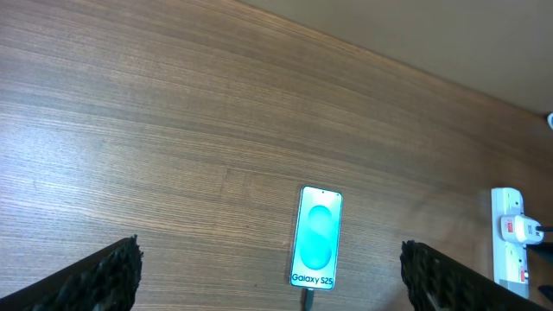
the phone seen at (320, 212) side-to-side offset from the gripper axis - 6.6cm to the right
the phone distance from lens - 43.1cm
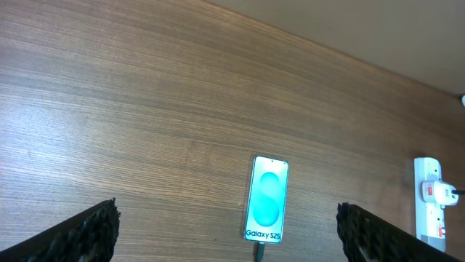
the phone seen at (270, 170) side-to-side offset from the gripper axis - 6.9cm to the right
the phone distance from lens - 43.3cm
